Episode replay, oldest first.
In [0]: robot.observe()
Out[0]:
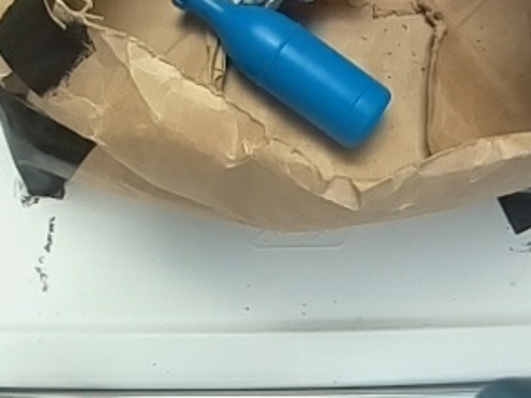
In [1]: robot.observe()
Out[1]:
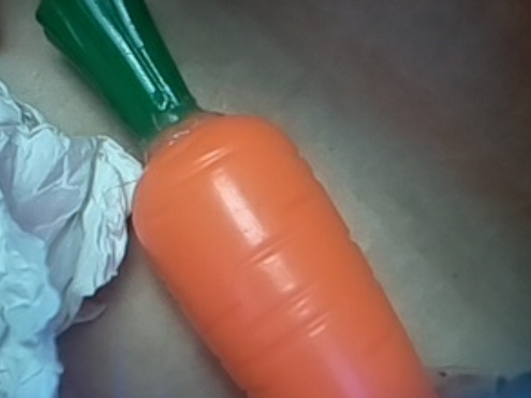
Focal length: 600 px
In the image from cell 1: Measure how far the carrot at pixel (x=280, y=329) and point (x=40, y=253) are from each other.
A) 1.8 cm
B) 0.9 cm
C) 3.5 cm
C) 3.5 cm
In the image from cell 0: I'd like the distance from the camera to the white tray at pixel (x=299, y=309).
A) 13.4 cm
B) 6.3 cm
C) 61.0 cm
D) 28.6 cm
D) 28.6 cm
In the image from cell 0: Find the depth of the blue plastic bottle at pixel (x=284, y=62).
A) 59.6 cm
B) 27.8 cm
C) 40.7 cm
B) 27.8 cm
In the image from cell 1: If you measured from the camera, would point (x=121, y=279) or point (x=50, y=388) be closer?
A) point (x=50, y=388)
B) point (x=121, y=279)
A) point (x=50, y=388)
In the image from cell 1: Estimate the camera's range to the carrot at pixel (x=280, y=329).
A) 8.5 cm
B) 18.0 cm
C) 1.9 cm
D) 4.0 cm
A) 8.5 cm
